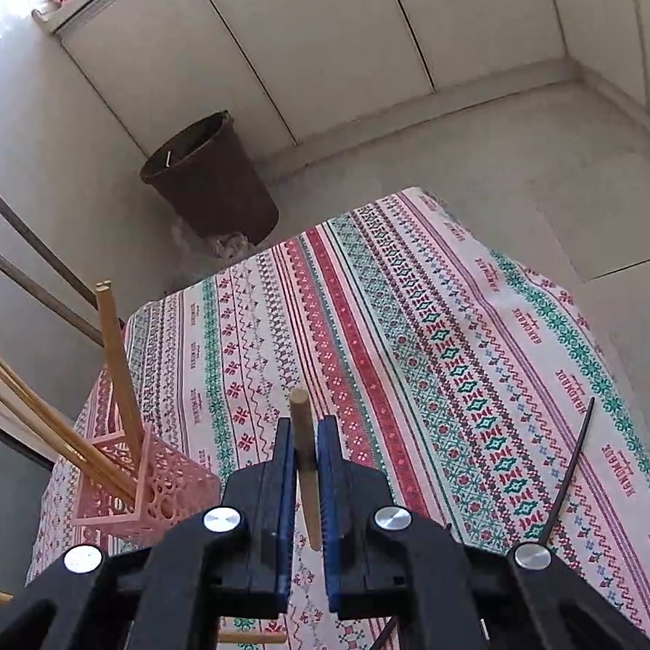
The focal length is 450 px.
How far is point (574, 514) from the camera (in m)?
0.232
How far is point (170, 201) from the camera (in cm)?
100.8
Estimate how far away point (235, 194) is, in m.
0.995
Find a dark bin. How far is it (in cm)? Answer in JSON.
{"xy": [204, 173], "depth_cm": 92.7}
